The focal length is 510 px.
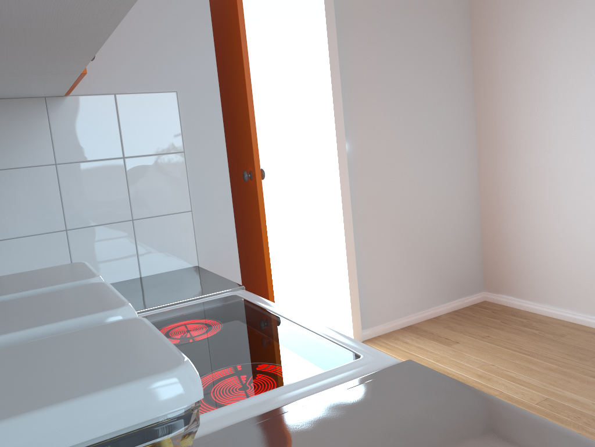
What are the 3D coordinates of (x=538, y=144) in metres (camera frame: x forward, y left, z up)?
(3.14, -1.56, 0.45)

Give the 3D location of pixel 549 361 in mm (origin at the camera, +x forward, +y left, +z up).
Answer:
(2629, -1365, -731)

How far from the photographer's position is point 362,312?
3163 mm

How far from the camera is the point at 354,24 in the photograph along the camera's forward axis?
2993mm

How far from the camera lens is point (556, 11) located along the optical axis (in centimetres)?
292

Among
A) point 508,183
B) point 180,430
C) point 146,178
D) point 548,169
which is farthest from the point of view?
point 508,183

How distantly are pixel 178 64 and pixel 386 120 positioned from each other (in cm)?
184

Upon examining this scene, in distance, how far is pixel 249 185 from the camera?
1796 mm

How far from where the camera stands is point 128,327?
0.25 metres

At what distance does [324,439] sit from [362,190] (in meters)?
2.57

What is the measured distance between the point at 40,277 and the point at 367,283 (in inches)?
113

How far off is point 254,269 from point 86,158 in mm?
709

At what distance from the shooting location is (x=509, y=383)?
2440mm

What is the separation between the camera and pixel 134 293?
138 centimetres

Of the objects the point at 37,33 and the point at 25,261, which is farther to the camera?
the point at 25,261

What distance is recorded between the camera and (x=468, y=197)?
3.53m

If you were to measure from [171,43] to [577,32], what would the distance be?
2384 millimetres

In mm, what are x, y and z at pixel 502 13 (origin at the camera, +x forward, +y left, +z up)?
(3215, -1378, 1275)

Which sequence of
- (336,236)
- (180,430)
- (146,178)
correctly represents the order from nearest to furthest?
(180,430)
(146,178)
(336,236)

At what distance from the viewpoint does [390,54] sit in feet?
10.3

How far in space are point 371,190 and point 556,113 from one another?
1.16m

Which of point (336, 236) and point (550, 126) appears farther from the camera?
point (336, 236)

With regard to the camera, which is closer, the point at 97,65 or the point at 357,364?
the point at 357,364
